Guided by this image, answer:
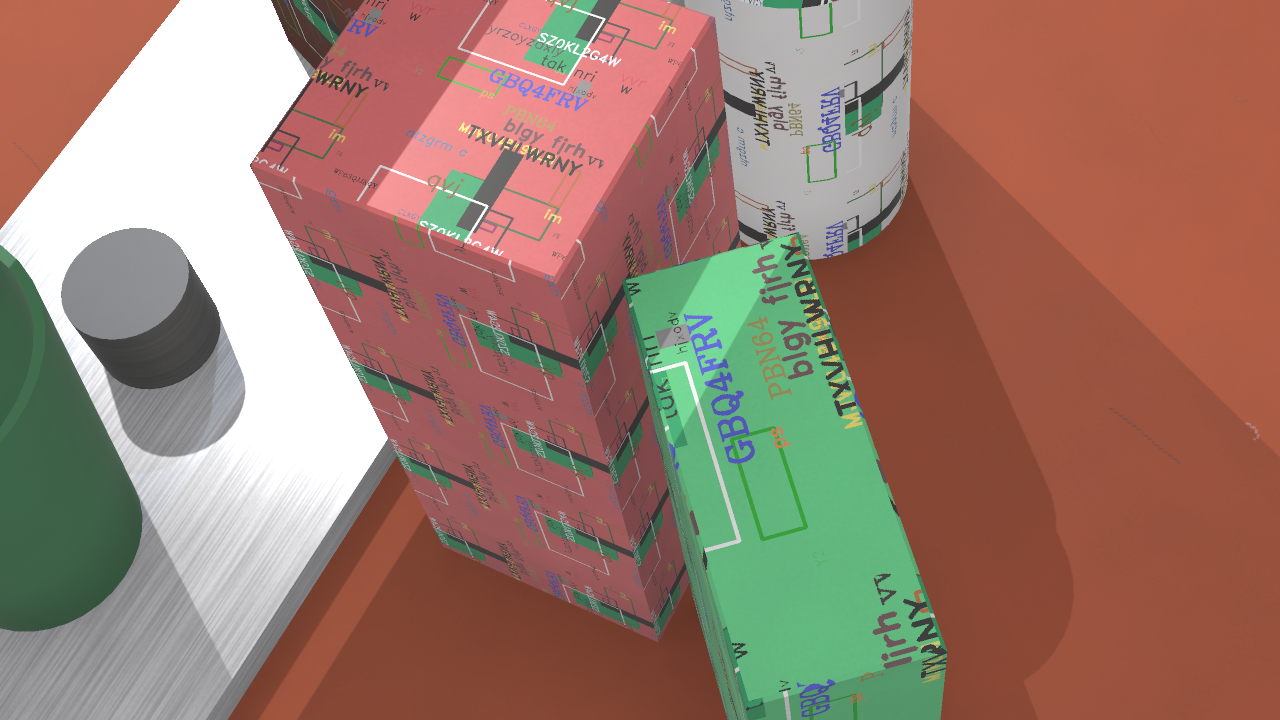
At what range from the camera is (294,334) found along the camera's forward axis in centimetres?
57.9

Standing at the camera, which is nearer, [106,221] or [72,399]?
[72,399]

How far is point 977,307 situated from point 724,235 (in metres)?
0.15

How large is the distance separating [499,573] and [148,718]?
4.20 inches

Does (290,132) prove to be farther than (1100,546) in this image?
No

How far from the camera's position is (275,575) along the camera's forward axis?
539 mm

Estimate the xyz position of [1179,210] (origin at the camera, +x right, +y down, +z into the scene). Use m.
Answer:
(0.168, -0.047, 0.580)

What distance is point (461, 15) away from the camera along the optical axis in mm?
391

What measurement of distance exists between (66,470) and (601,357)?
16.9 centimetres

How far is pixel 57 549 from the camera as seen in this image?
50.0 centimetres

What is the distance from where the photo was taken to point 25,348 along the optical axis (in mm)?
515

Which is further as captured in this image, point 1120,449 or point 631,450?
point 1120,449

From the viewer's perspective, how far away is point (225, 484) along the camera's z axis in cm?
55.6

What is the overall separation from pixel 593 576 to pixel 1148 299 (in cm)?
19.4

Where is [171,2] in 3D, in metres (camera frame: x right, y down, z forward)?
(-0.168, -0.128, 0.667)

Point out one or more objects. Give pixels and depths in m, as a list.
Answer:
- box (513, 264): 0.360 m

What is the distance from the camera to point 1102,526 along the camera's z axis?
532 mm

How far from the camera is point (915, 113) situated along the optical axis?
60.8 centimetres
